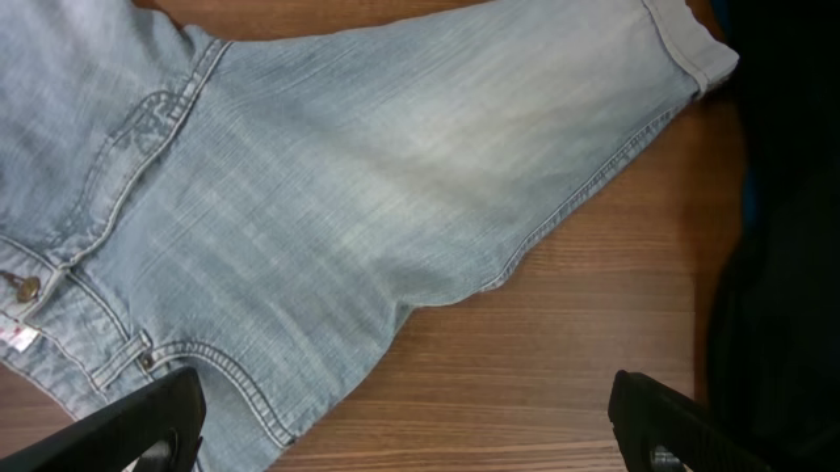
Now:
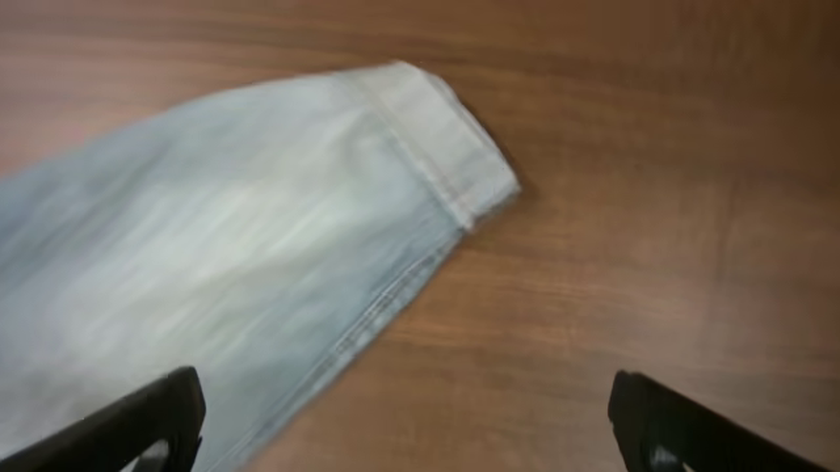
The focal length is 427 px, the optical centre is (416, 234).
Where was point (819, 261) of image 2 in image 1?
[615, 192]
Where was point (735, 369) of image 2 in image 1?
[570, 270]
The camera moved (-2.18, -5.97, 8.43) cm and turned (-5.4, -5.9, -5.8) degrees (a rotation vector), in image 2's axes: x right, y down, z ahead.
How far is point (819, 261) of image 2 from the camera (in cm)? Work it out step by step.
In image 1: (615, 192)
Lens distortion: small
With the camera's turn undone = (615, 192) rotated by (5.4, 5.9, 5.8) degrees = (680, 172)
Parallax in x = 680 - 819 = -139 px
Pixels from centre = 680 - 416 = 264 px
Depth = (focal length × move right - pixels from centre × move ahead) / parallax = (427 × (-2.18) - 264 × 8.43) / (-139) = (-930.86 - 2225.52) / (-139) = -3156.38 / (-139) = 22.7 cm
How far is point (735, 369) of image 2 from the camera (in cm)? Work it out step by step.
In image 1: (570, 270)
Lens distortion: small
With the camera's turn undone = (570, 270) rotated by (5.4, 5.9, 5.8) degrees = (618, 249)
Parallax in y = 249 - 369 = -120 px
Pixels from centre = 249 - 234 = 15 px
Depth = (focal length × move down - pixels from centre × move ahead) / parallax = (427 × (-5.97) - 15 × 8.43) / (-120) = (-2549.19 - 126.45) / (-120) = -2675.64 / (-120) = 22.3 cm
